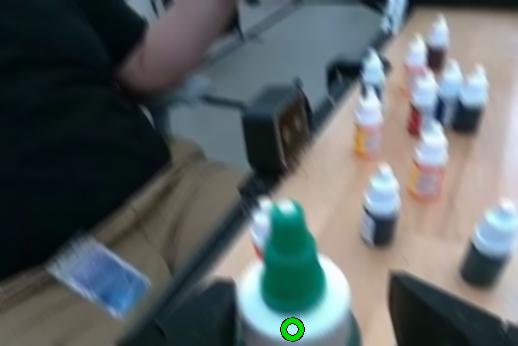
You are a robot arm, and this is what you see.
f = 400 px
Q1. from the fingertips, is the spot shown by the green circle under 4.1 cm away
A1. yes

